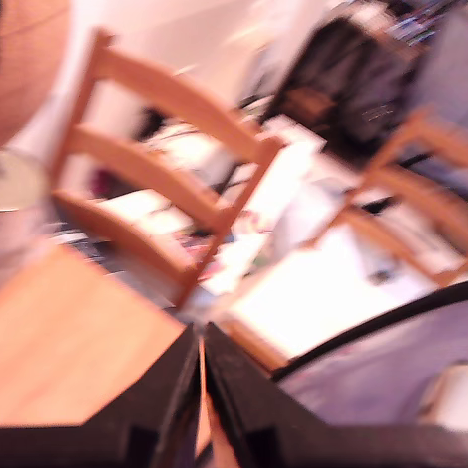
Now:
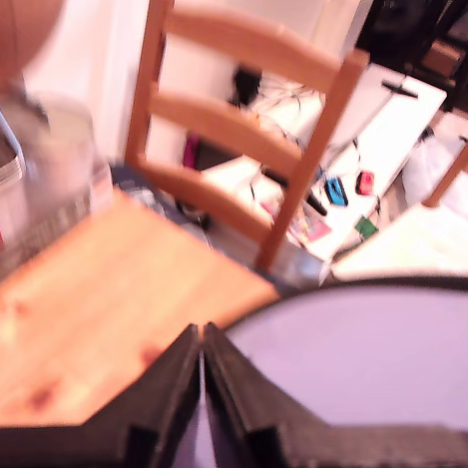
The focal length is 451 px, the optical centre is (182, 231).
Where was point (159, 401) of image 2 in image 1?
on the gripper
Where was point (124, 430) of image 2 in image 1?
on the gripper
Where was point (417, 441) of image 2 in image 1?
on the gripper
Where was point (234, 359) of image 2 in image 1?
on the gripper
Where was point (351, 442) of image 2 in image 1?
on the gripper
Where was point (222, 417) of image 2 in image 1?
on the gripper
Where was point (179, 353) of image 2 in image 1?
on the gripper
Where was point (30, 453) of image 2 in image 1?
on the gripper
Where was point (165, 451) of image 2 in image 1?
on the gripper
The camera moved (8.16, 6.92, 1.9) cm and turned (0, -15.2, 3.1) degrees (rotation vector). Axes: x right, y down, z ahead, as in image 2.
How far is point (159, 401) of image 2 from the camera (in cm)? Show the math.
In image 1: it moves with the camera, so can't triangulate
Depth ≈ 8.7 cm
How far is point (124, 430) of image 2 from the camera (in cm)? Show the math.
In image 1: it moves with the camera, so can't triangulate
Depth ≈ 5.7 cm
